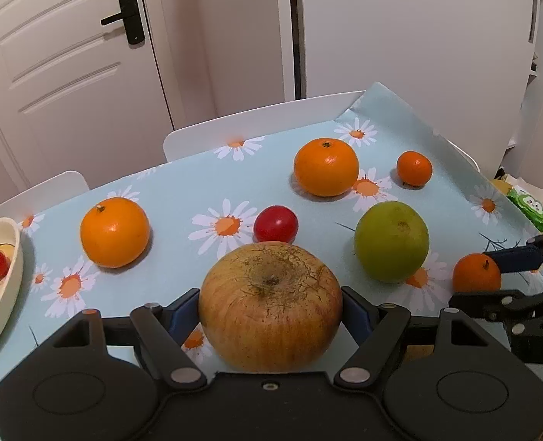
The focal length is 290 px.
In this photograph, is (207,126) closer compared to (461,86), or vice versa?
(207,126)

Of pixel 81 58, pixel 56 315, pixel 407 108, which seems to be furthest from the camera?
pixel 81 58

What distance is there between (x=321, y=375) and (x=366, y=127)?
327 mm

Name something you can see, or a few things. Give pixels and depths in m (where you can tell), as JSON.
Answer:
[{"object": "cream bowl", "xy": [13, 271]}, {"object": "large russet apple", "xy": [270, 308], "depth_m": 0.112}]

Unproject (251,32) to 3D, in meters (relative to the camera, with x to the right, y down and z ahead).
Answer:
(-0.035, -0.329, 0.423)

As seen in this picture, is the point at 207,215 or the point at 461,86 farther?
the point at 461,86

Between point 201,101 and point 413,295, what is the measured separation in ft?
3.754

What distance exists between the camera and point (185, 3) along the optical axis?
0.797 metres

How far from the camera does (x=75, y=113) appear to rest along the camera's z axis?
89.6cm

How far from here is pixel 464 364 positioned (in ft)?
0.180

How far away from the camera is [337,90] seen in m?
0.412

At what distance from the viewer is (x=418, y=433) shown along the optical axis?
0.038 m

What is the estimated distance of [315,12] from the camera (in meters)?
0.313

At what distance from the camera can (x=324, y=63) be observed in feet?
1.223

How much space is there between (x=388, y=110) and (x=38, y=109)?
1228 mm

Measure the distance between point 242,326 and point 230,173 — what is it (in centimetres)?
20.4

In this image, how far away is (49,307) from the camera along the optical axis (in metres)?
0.185

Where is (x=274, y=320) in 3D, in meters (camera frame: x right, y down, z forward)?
(0.001, 0.040, 0.109)
